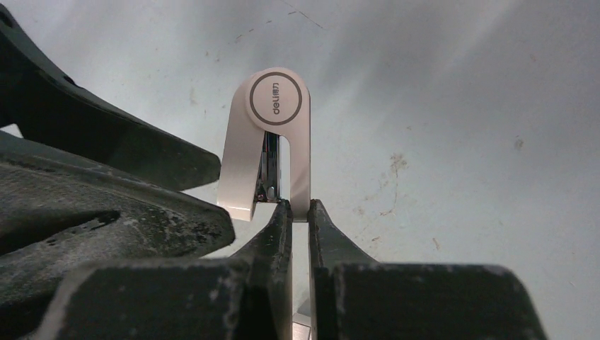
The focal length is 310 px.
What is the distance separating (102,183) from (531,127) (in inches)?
8.52

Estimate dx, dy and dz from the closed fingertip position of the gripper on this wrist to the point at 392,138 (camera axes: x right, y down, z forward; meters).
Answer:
(0.060, -0.039, 0.053)

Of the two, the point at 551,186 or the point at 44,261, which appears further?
the point at 551,186

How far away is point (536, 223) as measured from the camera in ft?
0.576

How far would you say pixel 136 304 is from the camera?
32 millimetres

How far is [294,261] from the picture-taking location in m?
0.215

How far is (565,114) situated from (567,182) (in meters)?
0.040

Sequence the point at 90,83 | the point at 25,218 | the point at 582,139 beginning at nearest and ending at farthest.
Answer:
the point at 25,218
the point at 582,139
the point at 90,83

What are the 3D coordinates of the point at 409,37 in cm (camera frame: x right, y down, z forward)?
(7.2, -8.9, 20.4)

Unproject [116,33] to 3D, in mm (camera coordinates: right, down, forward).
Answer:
(-172, -126, 277)

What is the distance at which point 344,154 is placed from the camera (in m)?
0.211

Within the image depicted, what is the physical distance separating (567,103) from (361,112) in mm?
119

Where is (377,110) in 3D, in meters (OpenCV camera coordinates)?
(0.051, -0.041, 0.206)

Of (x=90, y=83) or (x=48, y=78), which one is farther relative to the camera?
(x=90, y=83)

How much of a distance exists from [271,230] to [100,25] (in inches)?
11.78

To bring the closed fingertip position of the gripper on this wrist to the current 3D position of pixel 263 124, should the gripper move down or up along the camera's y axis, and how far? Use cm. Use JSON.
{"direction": "up", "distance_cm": 3.6}

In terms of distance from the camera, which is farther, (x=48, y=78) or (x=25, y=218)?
(x=48, y=78)

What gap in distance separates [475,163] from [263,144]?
0.137 metres

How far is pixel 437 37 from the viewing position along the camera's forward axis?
199 mm

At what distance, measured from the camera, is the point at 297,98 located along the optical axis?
0.121 metres

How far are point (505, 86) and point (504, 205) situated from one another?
73mm

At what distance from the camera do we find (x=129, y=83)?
10.58 inches

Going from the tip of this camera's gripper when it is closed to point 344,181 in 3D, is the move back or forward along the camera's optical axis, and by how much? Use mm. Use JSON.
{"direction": "forward", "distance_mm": 60}

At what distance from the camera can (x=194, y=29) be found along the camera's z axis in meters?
0.253

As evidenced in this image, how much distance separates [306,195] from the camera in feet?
0.412

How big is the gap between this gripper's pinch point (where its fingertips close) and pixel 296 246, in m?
0.075

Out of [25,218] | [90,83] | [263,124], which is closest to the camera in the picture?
[25,218]
